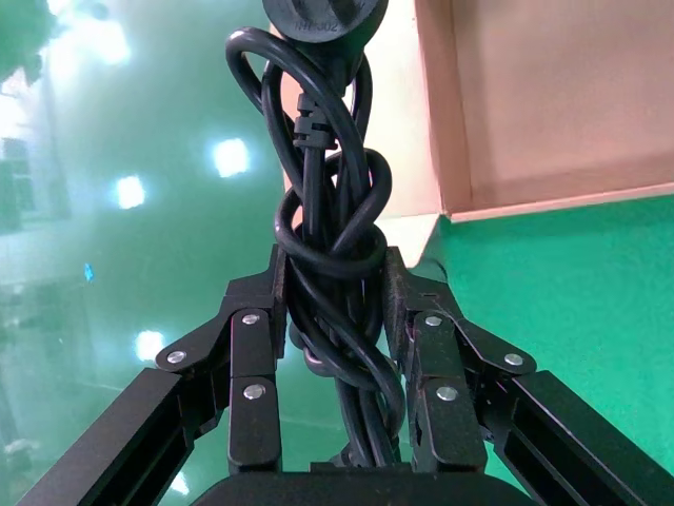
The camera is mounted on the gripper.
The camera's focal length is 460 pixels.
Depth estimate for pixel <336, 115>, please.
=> 13.6 cm.
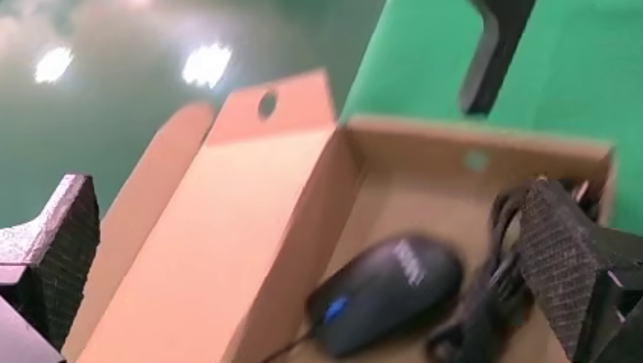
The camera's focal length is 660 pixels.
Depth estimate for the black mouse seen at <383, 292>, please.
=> 41.6 cm.
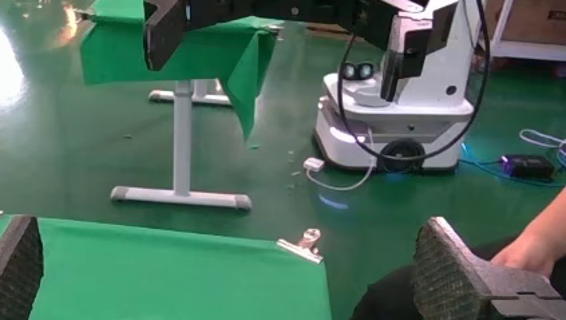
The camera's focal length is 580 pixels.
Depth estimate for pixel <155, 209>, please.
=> 235.0 cm.
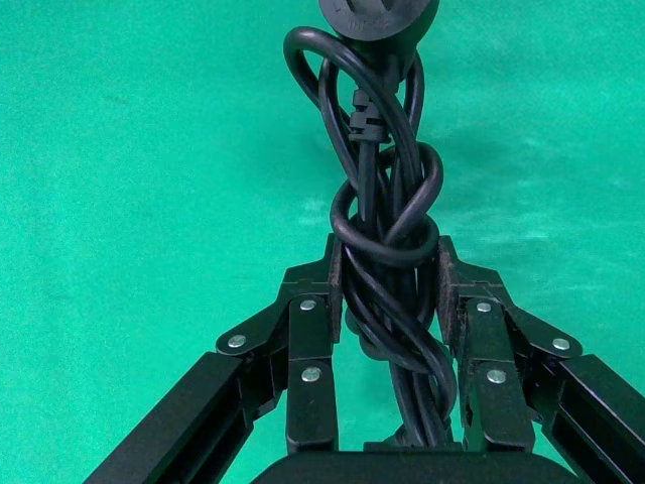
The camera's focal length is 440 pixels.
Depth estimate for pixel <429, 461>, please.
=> 7.2 cm.
